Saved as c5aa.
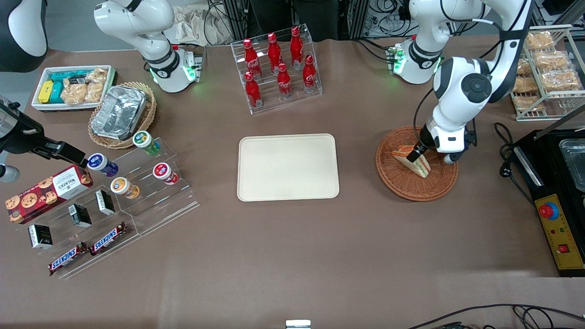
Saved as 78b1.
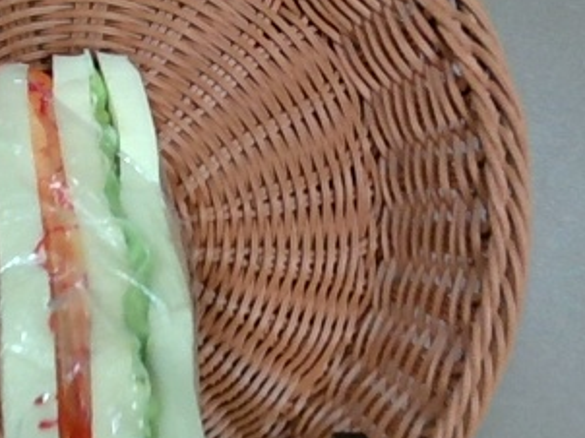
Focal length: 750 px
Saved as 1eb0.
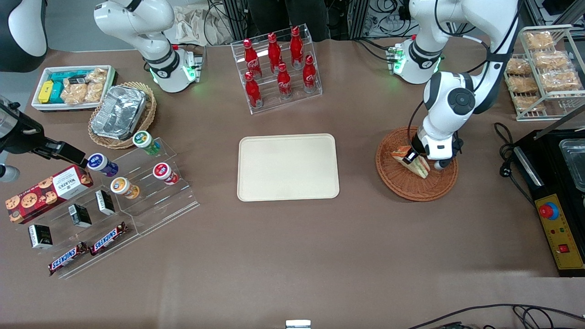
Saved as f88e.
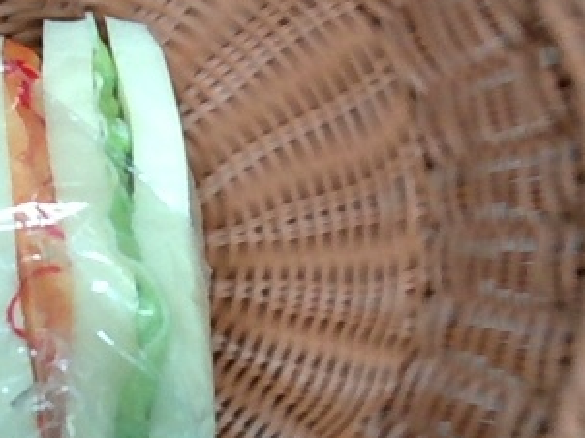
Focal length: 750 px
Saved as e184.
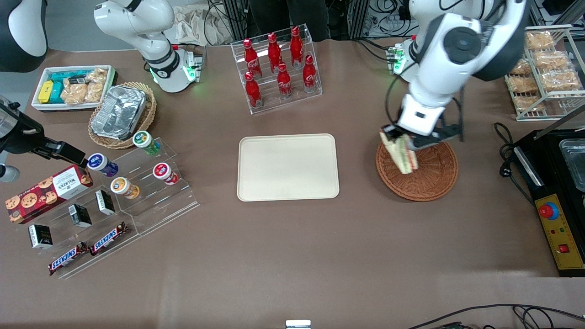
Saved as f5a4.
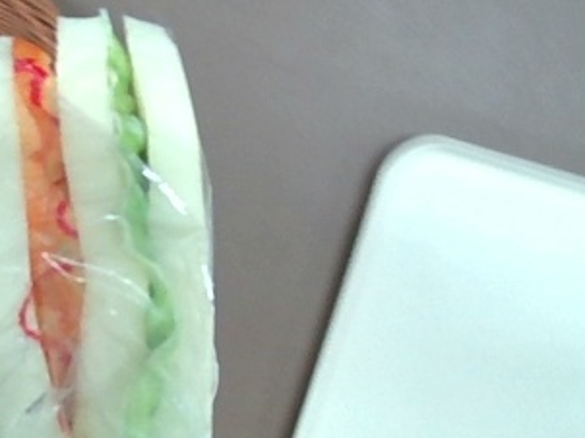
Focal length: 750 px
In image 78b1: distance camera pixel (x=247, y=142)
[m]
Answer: 0.266 meters.
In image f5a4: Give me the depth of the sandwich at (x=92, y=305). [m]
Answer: 0.115 meters.
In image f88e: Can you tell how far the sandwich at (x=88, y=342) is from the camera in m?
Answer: 0.120 meters.
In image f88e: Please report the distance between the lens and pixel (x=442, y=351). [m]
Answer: 0.225 meters.
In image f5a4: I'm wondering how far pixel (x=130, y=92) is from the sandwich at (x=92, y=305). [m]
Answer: 0.037 meters.
